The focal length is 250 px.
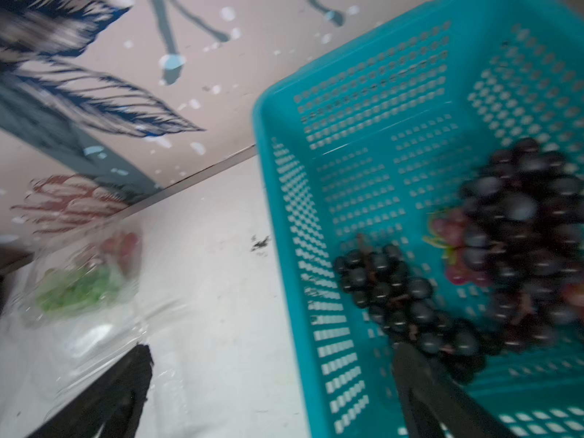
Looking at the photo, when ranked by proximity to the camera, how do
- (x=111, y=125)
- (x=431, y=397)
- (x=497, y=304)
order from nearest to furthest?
(x=431, y=397)
(x=497, y=304)
(x=111, y=125)

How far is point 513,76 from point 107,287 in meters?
0.530

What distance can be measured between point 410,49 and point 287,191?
0.189 meters

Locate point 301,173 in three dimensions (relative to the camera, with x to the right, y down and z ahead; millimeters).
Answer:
(10, -54, 314)

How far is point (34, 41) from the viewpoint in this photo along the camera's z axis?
0.786 feet

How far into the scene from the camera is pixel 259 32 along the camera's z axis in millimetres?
294

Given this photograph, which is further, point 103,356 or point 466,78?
point 103,356

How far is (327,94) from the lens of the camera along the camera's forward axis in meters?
0.287

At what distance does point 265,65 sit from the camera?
33.0 centimetres

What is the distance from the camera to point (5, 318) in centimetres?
44.2

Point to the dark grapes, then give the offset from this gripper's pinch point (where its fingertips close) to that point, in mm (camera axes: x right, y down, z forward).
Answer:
(397,300), offset (102, 19, 139)

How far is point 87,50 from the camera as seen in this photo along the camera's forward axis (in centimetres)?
26.0

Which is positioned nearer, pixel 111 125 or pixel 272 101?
pixel 272 101

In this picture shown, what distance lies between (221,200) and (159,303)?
170mm

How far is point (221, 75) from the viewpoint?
1.063 ft

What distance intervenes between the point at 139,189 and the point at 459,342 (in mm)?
510

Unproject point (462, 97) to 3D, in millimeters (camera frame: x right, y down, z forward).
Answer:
(197, -133, 305)

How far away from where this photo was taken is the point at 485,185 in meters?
0.206
